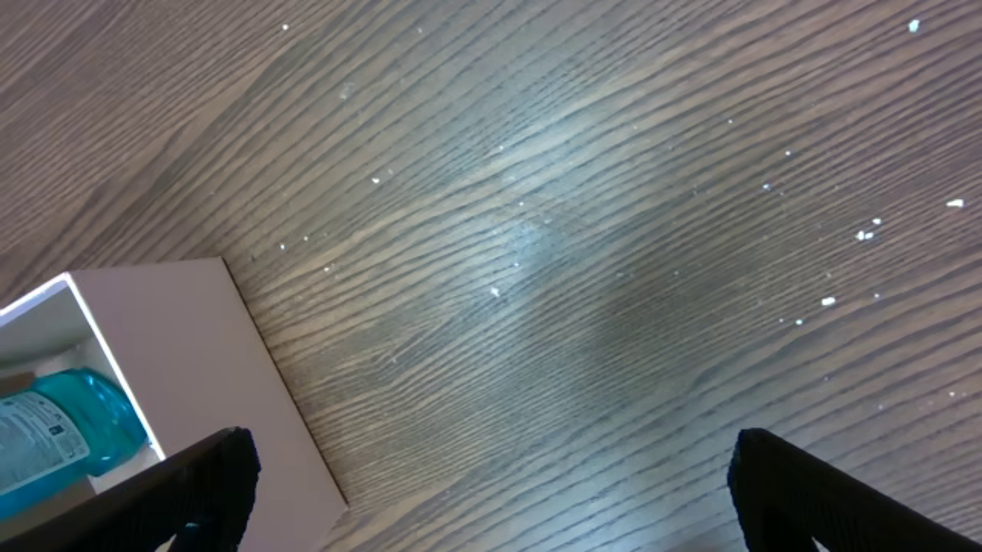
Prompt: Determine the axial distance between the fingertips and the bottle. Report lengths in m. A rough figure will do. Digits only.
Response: 0.17

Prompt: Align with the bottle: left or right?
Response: left

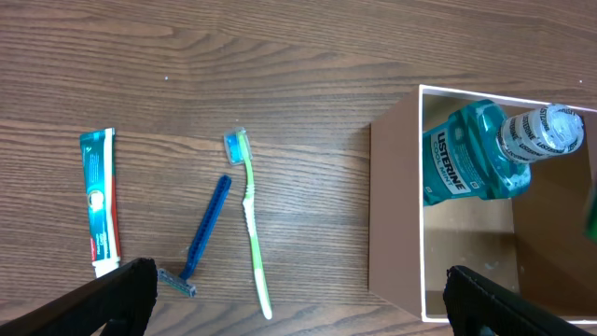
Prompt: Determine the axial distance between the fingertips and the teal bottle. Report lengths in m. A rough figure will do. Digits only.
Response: 0.13

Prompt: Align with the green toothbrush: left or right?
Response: left

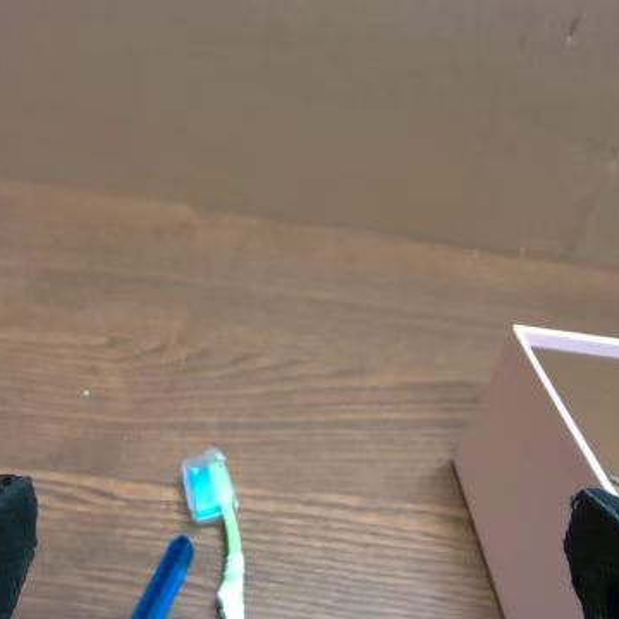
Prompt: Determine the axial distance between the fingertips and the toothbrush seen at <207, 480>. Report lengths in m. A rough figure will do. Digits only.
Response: 0.15

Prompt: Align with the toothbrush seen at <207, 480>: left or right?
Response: left

